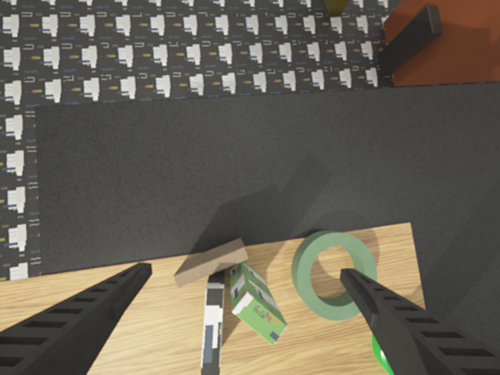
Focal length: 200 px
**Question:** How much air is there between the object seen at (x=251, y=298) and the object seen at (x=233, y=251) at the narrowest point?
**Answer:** 8 mm

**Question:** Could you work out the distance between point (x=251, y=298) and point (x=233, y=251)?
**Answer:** 61 mm

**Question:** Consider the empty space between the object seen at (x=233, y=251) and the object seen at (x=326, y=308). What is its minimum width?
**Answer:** 70 mm

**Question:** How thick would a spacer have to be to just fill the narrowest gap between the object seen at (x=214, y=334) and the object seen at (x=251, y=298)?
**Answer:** 6 mm

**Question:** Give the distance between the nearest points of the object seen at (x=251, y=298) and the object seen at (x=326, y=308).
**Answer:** 41 mm

